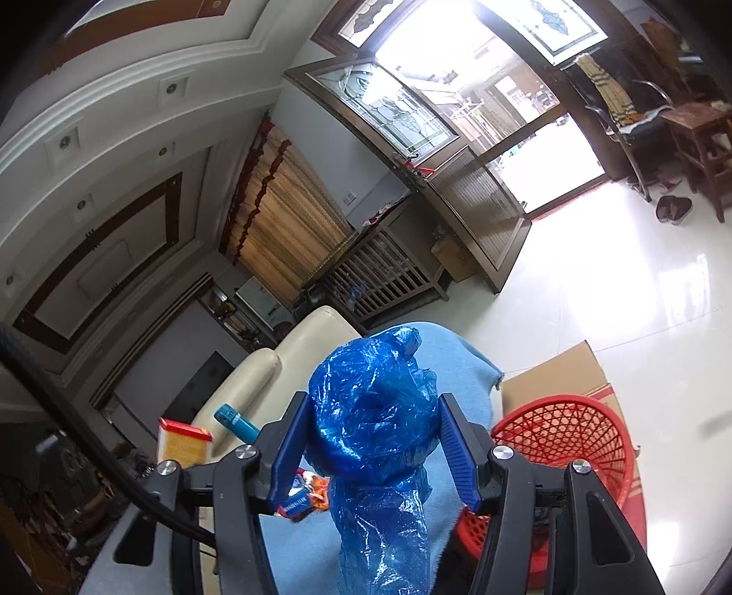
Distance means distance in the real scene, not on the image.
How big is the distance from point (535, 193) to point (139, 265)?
5.029 m

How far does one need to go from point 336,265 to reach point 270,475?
2.679 meters

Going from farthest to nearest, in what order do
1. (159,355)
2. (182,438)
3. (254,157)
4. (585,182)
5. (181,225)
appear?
(159,355) > (181,225) > (254,157) > (585,182) > (182,438)

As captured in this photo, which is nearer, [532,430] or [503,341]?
[532,430]

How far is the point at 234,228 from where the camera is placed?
13.570 feet

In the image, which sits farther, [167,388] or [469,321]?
[167,388]

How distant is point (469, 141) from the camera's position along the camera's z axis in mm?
1863

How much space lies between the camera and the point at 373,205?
9.142 feet

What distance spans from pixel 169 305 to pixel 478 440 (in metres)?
5.333

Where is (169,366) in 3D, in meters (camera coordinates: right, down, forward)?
(-3.360, 0.736, 3.826)

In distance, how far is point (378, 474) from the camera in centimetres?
9.4

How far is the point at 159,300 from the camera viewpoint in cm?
392.7

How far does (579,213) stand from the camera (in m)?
1.579

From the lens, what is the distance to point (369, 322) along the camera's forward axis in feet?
9.812

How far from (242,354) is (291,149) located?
138.28 inches

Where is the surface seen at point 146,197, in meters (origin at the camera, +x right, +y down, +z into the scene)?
(-2.488, -1.395, 2.152)

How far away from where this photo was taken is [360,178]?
262.5 centimetres
